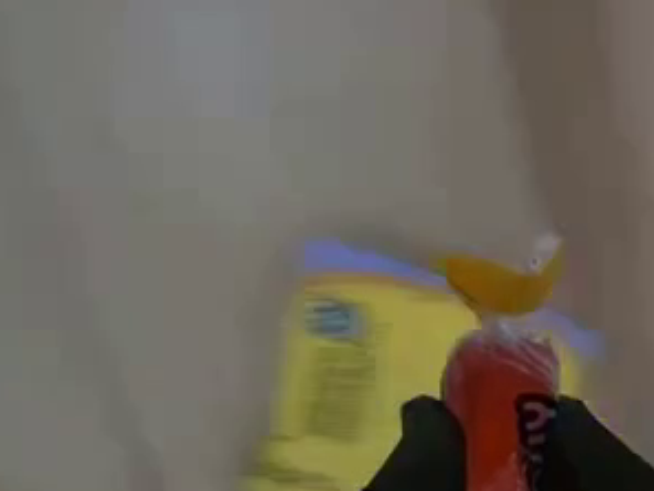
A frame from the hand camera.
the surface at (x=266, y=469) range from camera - 0.179m
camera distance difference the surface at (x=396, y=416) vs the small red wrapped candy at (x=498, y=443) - 0.077m
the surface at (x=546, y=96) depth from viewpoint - 0.174m
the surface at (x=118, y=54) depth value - 0.175m
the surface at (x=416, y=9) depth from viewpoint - 0.171m
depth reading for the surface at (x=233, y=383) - 0.186m
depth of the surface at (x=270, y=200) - 0.179m
